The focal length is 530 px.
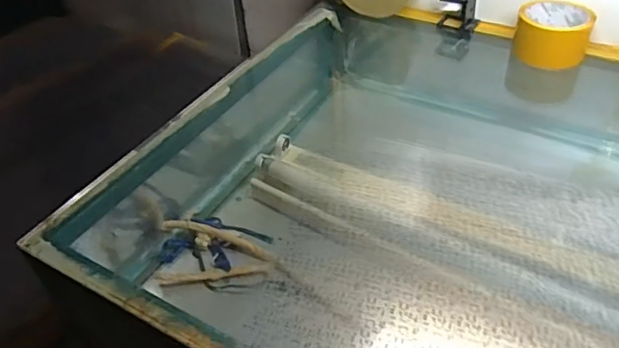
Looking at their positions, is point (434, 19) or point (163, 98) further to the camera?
point (163, 98)

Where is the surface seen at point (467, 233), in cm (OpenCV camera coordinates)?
(15.0, 5.6, 50.4)

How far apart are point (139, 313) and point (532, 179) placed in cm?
41.0

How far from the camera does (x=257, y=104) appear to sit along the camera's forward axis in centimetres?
103.6

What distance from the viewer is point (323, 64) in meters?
1.06

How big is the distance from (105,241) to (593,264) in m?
0.58

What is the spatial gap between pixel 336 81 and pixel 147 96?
1.350 ft

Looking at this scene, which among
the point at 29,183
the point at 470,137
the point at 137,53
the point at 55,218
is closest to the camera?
the point at 55,218

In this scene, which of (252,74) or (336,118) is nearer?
(252,74)

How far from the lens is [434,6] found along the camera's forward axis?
0.85 meters

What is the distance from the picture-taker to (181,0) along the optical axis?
1.29 metres

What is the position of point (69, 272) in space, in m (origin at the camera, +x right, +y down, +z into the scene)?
(-0.227, 0.093, 0.501)

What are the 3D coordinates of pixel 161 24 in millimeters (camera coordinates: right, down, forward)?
(-380, -383, 1361)

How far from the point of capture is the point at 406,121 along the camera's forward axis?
1036mm

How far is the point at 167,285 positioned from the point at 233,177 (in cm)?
20.8

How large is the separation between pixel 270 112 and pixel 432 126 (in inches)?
12.43

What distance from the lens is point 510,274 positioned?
46.5 cm

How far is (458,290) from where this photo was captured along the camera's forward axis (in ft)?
1.50

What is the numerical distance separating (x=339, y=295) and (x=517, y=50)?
19.58 inches

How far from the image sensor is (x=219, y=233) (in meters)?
0.74

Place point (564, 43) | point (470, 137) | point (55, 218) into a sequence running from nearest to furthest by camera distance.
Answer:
point (55, 218) < point (564, 43) < point (470, 137)

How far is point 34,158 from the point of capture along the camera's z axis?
1279 mm

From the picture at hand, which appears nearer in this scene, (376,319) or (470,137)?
(376,319)
